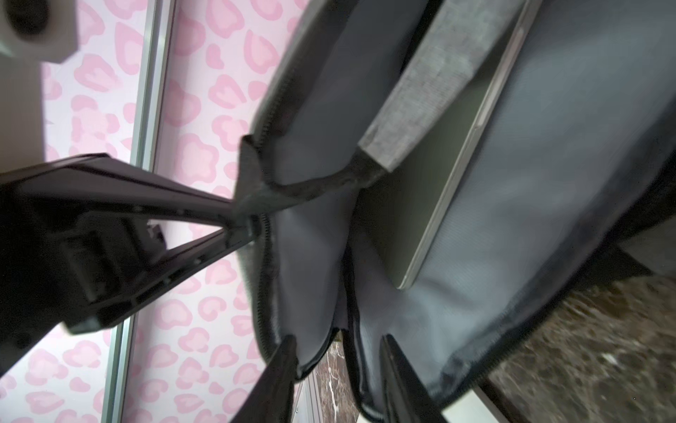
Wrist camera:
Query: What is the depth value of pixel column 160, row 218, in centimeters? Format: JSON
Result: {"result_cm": 10.3}
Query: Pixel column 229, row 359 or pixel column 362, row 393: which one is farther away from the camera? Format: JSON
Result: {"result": "pixel column 229, row 359"}
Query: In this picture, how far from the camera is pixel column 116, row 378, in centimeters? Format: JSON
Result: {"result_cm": 47.9}
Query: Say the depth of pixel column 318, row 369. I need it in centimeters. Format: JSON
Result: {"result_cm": 50.7}
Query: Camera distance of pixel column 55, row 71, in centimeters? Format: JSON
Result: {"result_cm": 37.7}
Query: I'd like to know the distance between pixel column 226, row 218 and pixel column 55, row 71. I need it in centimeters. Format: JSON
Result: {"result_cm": 52.0}
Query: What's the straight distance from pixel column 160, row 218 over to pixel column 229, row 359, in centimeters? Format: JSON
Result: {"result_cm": 57.8}
